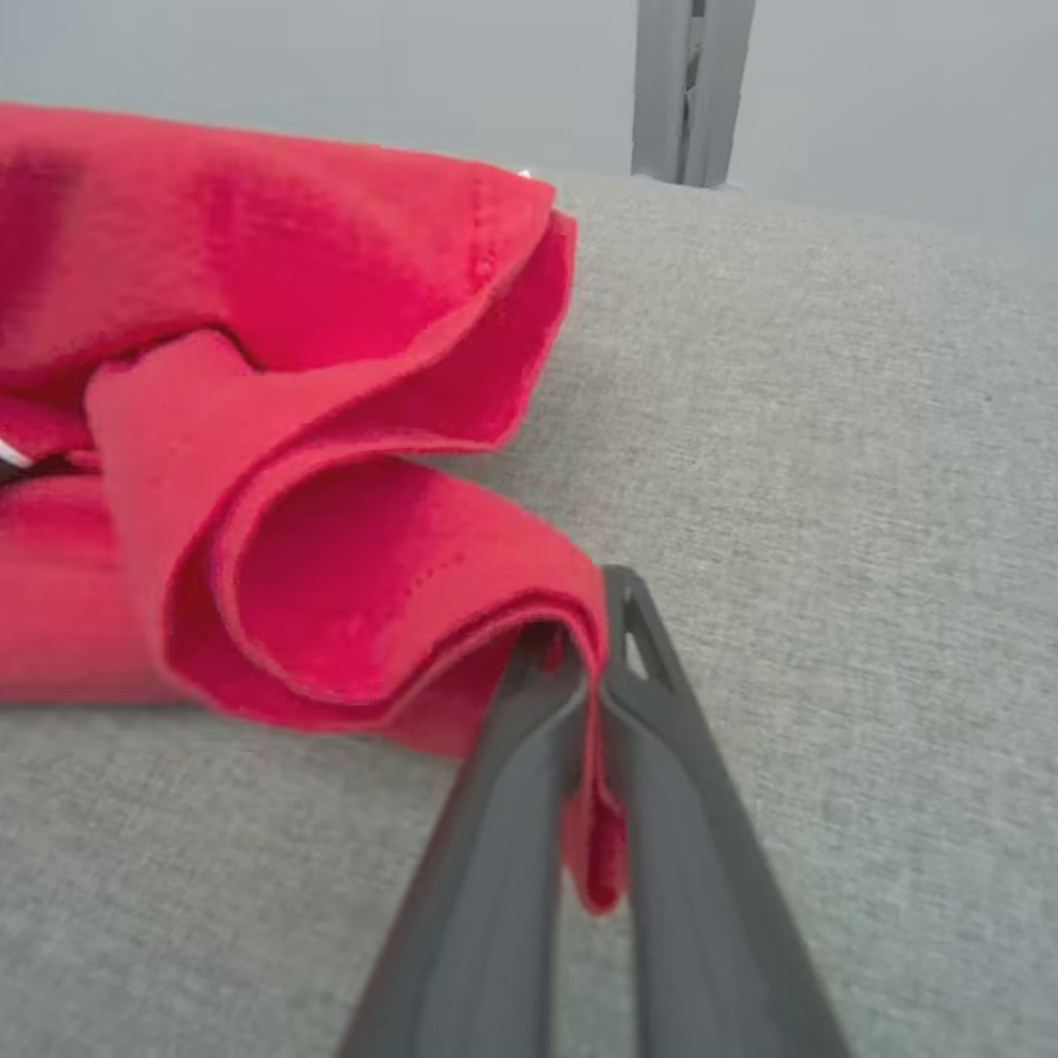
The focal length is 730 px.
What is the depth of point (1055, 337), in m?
0.208
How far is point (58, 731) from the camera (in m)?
0.132
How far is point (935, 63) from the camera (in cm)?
46.0
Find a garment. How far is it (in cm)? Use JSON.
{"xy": [22, 479], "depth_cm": 14.6}
